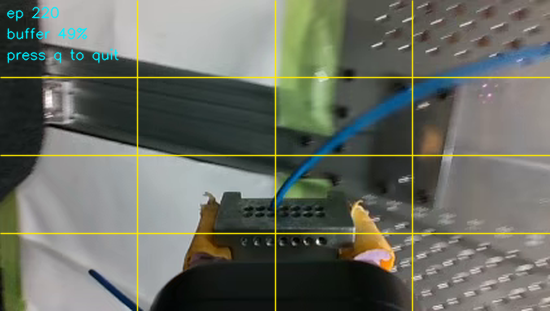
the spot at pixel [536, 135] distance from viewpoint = 0.272 m
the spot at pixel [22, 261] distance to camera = 0.552 m
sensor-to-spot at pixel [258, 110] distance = 0.362 m
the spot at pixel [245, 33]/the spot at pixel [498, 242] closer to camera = the spot at pixel [498, 242]
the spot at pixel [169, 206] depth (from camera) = 0.421 m
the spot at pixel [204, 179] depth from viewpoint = 0.394 m
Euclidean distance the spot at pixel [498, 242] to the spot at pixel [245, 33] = 0.266 m
